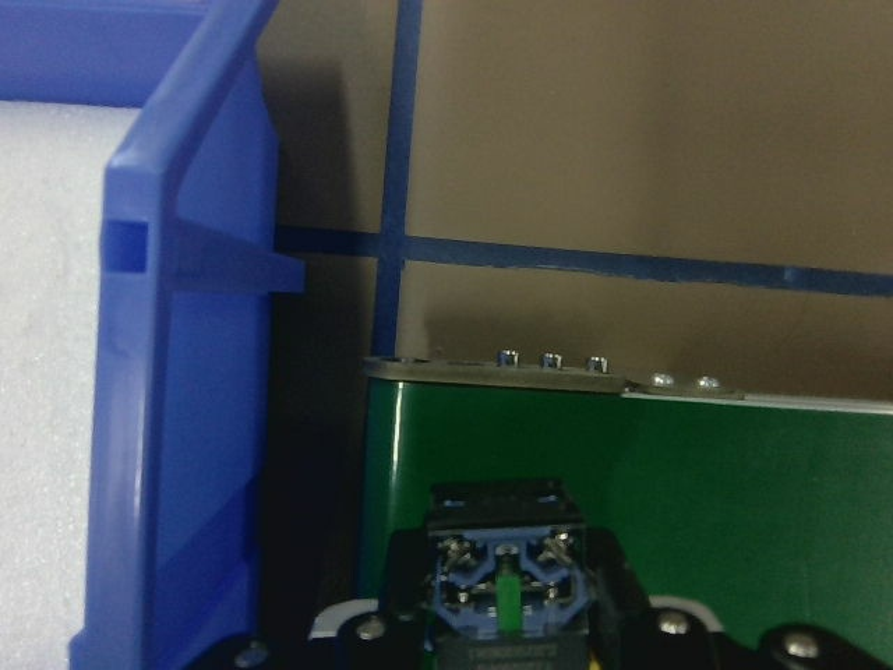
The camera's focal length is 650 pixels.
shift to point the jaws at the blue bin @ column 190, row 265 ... 0.071 metres to the left, then 0.075 metres up.
